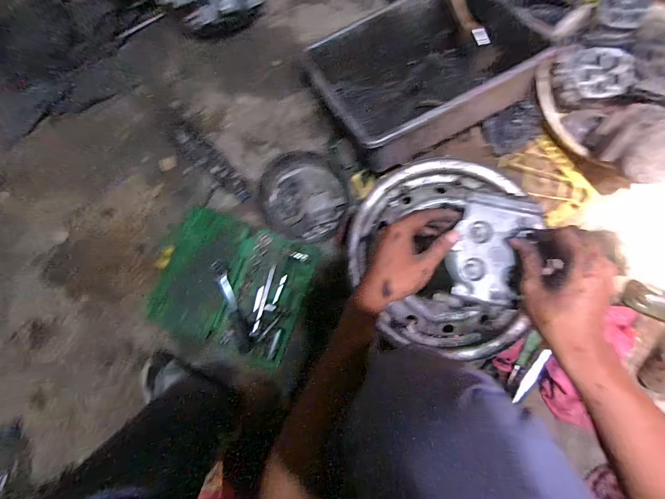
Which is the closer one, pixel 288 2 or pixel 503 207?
pixel 503 207

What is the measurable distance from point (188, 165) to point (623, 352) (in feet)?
3.280

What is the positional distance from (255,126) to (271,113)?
0.163 feet

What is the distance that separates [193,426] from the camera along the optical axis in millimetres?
535

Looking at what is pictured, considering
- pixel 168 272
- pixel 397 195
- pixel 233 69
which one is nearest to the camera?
pixel 397 195

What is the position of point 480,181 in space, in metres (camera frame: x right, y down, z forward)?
(0.267, -0.123, 0.555)

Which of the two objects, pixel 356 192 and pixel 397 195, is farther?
pixel 356 192

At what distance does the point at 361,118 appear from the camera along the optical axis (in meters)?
0.663

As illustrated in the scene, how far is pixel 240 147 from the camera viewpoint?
28.75 inches

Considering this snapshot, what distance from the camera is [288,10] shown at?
2.387 feet

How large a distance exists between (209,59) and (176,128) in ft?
0.582

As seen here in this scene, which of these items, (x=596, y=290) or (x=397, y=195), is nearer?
(x=596, y=290)

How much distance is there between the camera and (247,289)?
0.660 meters

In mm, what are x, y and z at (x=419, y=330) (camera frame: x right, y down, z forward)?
(158, 147, 563)

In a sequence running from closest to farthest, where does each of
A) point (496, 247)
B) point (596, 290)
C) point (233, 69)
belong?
point (596, 290)
point (496, 247)
point (233, 69)

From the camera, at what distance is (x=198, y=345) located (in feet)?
2.204

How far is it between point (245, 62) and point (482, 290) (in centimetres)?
72.1

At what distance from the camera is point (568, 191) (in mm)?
679

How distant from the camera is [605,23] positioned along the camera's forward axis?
612 mm

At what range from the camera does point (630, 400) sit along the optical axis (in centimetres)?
27.9

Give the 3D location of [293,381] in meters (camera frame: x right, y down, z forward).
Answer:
(-0.083, 0.279, 0.655)

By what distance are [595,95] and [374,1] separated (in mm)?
530

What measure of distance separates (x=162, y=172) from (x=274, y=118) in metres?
0.286
